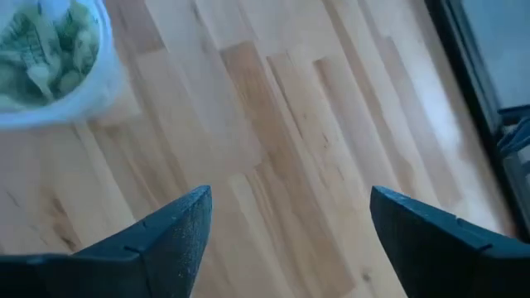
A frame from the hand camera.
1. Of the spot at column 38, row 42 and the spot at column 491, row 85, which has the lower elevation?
the spot at column 491, row 85
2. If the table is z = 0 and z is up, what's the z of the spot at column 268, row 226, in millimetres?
roughly 0 mm
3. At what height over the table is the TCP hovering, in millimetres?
roughly 158 mm
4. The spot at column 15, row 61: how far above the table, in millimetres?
roughly 47 mm
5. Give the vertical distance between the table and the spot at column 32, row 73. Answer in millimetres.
roughly 48 mm
